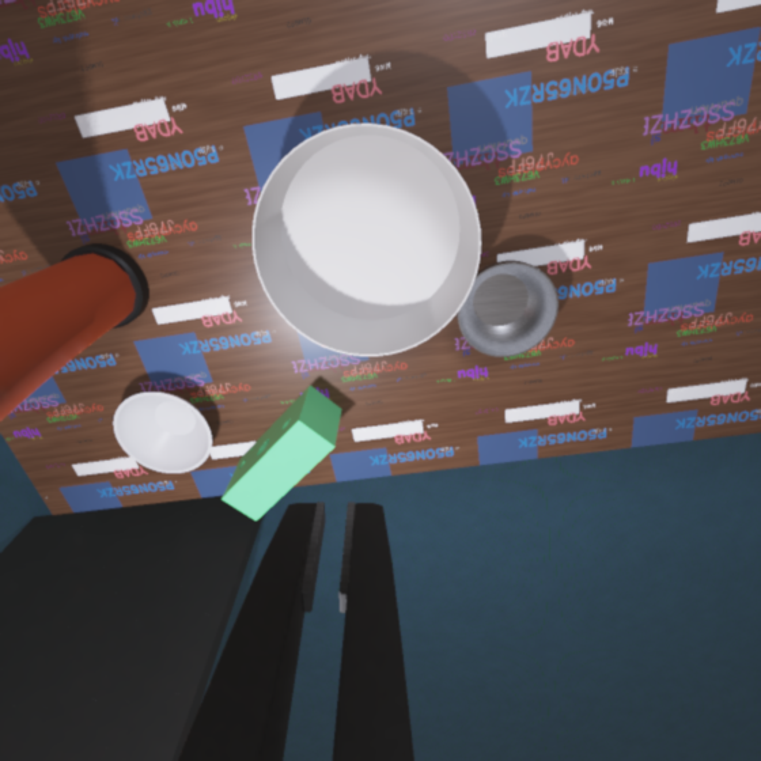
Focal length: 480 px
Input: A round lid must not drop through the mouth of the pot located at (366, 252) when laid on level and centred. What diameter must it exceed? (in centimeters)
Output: 19.9
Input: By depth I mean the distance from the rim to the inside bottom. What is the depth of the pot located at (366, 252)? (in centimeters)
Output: 7.9
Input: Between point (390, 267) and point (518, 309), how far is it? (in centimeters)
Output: 14.8
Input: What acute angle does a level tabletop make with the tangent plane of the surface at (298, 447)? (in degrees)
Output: 0
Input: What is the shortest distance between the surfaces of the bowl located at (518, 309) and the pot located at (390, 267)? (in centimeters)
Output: 0.8
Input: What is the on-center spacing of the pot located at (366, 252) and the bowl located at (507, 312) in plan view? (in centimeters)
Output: 15.8
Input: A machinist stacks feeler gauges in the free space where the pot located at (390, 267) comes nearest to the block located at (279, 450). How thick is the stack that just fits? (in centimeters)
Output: 9.3
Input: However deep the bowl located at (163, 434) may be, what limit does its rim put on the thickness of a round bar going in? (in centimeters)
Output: 10.9
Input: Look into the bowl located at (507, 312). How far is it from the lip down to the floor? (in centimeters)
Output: 3.6
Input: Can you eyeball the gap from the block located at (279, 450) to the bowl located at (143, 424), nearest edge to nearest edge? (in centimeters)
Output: 3.9
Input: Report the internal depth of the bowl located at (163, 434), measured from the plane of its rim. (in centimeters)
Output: 3.6
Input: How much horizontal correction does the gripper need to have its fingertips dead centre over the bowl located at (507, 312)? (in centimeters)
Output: 15.8
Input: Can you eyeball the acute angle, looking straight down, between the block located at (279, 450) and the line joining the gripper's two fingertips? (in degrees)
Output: 48
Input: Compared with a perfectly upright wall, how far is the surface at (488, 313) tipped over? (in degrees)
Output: 90
